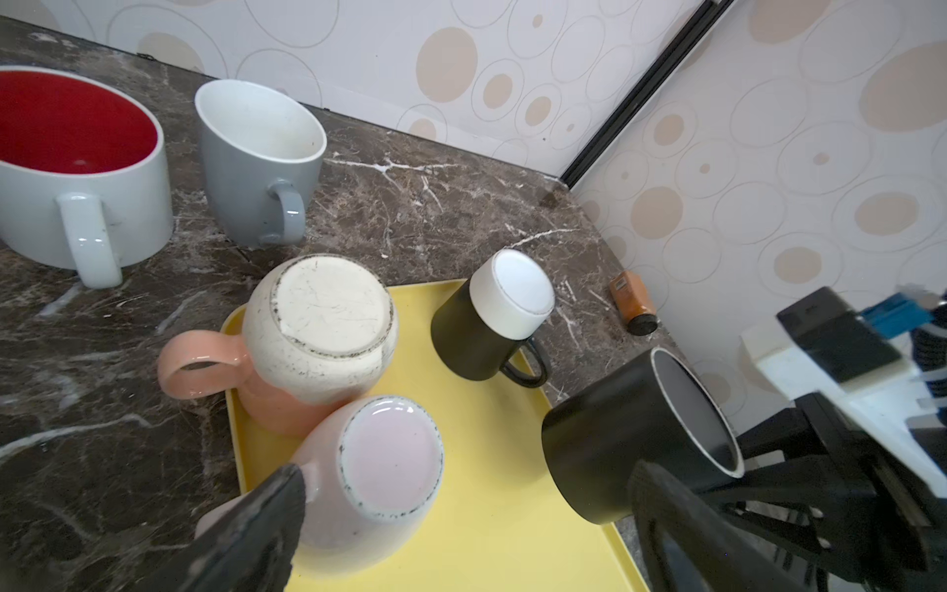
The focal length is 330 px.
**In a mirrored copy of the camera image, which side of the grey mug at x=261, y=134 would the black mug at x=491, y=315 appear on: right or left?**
left

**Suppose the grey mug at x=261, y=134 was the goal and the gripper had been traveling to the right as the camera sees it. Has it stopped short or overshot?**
overshot

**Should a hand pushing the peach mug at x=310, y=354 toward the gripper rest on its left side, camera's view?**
yes

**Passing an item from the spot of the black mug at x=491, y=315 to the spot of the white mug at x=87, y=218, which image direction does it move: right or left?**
left

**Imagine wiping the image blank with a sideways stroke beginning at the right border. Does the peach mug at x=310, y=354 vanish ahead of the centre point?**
no

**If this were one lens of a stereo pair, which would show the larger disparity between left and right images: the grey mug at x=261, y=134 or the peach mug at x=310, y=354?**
the peach mug

